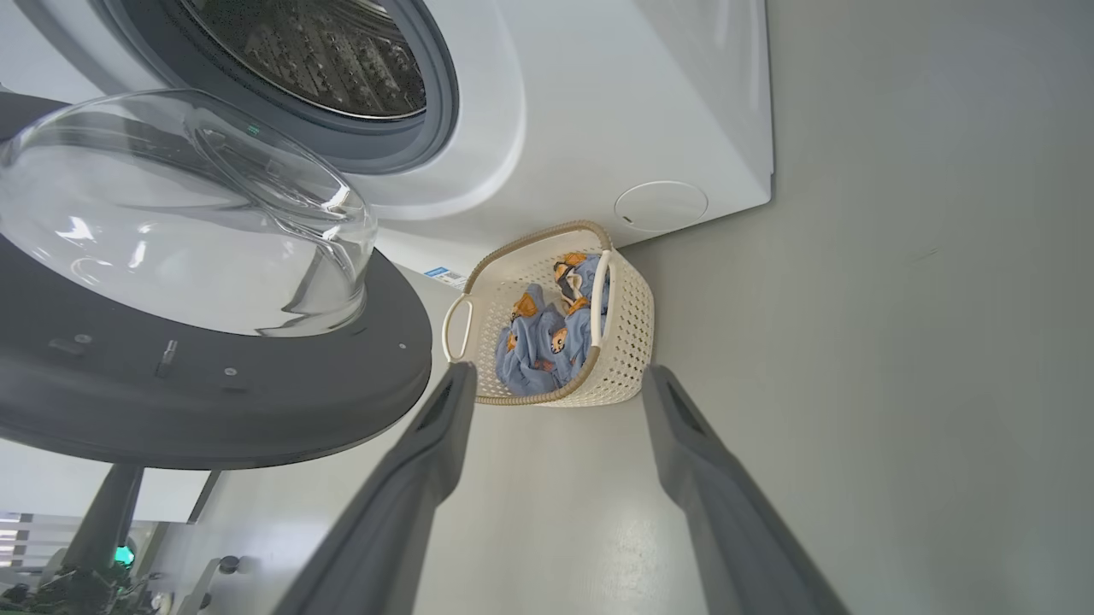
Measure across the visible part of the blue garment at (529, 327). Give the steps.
Real size ≈ 15.4 cm
Opposite edges: (526, 396), (532, 284)
Apparent size = sqrt((532 - 526)^2 + (396 - 284)^2) = 112 px
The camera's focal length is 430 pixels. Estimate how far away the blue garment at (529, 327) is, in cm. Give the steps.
Distance from the camera = focal length * real size / apparent size = 430 * 15.4 / 112 = 59.1 cm
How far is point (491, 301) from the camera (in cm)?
66.3
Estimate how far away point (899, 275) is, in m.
0.377
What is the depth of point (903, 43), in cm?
44.1
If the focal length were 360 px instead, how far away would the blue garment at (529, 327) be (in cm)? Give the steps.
Distance from the camera = focal length * real size / apparent size = 360 * 15.4 / 112 = 49.5 cm
